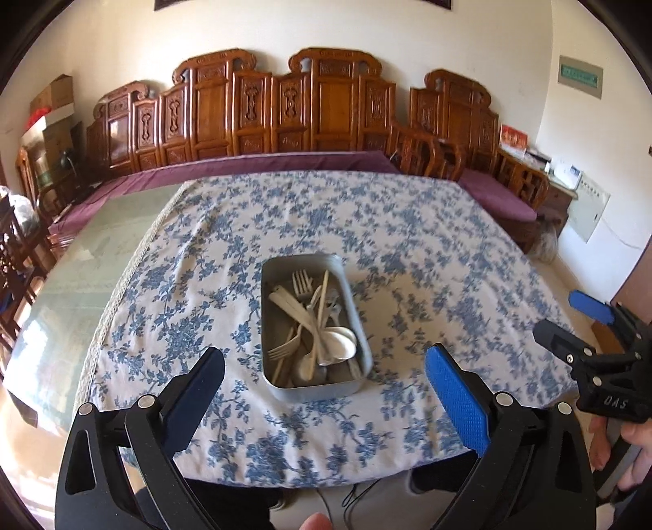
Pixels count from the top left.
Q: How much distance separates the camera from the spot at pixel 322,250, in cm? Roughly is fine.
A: about 48cm
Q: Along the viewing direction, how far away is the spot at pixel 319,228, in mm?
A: about 528mm
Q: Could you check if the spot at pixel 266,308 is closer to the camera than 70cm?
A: yes
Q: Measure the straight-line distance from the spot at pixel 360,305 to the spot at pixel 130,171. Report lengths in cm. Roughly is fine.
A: about 172cm
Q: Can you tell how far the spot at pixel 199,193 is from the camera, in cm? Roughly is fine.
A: about 65cm
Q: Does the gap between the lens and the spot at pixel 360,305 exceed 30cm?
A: yes
